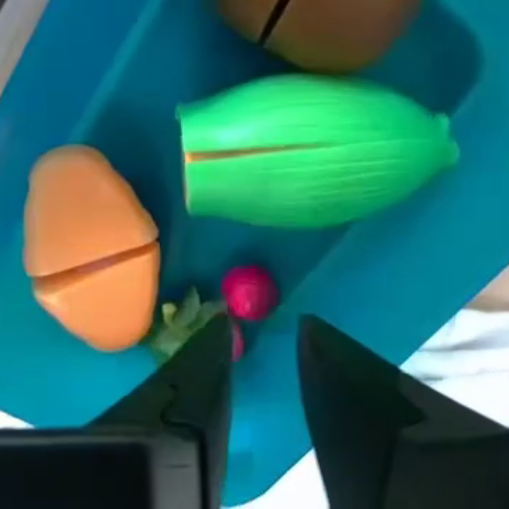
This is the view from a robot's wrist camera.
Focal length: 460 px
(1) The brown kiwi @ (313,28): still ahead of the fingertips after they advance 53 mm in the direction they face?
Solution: no
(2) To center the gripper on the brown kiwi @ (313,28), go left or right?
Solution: right
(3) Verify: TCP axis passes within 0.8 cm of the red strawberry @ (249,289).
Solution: no
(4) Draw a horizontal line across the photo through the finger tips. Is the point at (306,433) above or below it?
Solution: below
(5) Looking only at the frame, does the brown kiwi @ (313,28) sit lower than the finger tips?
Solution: no
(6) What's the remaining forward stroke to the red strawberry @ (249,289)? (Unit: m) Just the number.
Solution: 0.072
